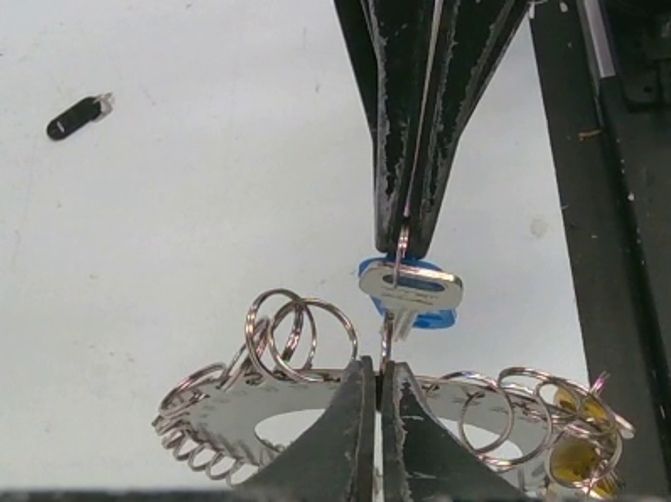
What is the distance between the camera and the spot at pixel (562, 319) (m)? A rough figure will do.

around 0.38 meters

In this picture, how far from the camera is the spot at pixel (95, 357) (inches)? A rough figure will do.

around 18 inches

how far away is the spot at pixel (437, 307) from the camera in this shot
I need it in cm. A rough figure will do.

around 16 centimeters

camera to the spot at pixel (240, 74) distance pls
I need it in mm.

around 542 millimeters

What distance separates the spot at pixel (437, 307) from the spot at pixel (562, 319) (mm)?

around 251 millimeters

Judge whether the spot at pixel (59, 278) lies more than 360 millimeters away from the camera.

yes

